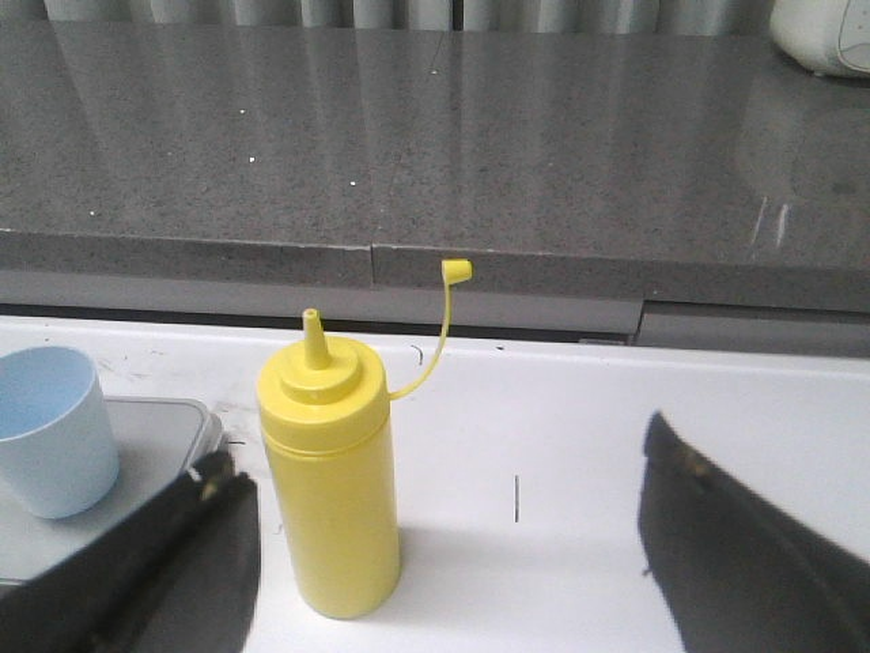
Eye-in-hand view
Question: How far does the hand need to go straight ahead to be even with the bottle seen at <324, 397>?
Answer: Around 164 mm

Question: Give the distance from the end effector fingertips to the cup seen at <59, 449>.
Answer: Around 312 mm

Question: to reach the bottle seen at <324, 397> do the jaws go right?
Answer: No

